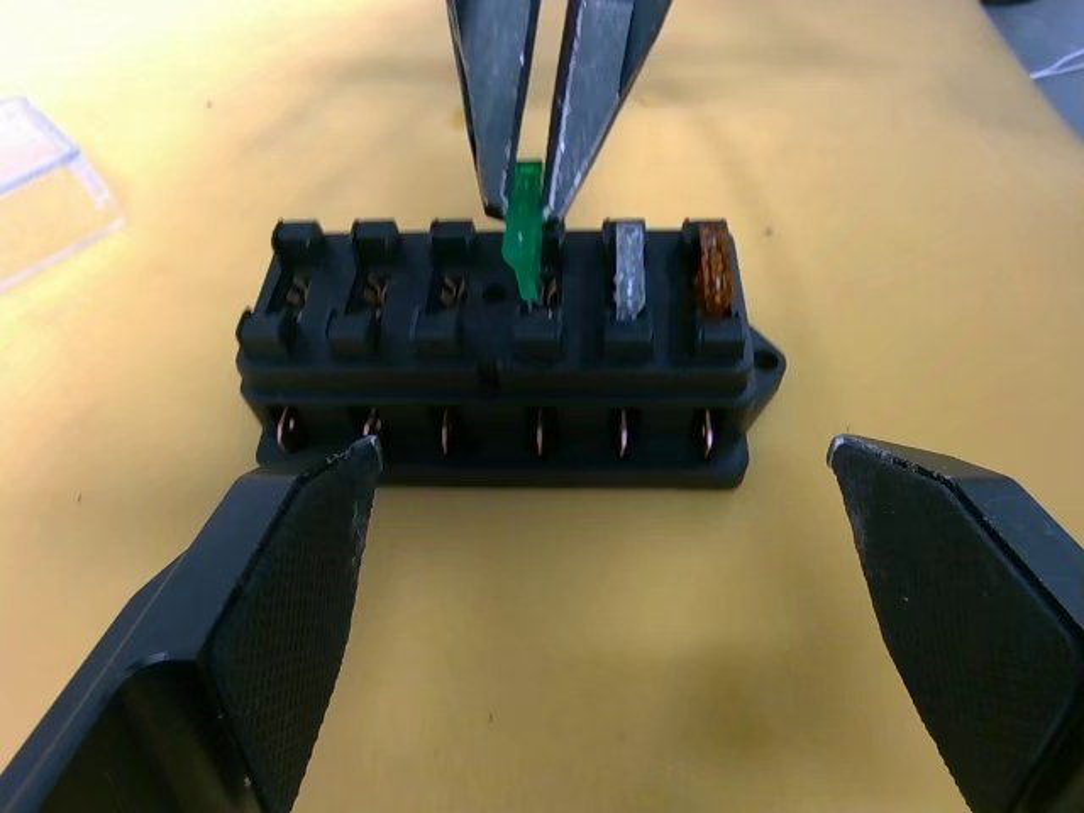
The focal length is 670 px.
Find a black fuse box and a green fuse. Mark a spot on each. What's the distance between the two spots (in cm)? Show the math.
Black fuse box: at (385, 331), depth ≈ 12.1 cm
Green fuse: at (520, 246), depth ≈ 10.2 cm
Gap across the image ≈ 2.7 cm
Depth gap = 12.1 − 10.2 = 1.9 cm
Straight-line distance = √(gap across the image² + depth gap²) = √(2.7² + 1.9²) = 3.3 cm
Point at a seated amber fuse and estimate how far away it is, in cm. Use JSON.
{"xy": [713, 278], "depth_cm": 11.5}
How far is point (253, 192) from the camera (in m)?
0.18
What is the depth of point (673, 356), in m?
0.11
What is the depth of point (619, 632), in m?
0.11
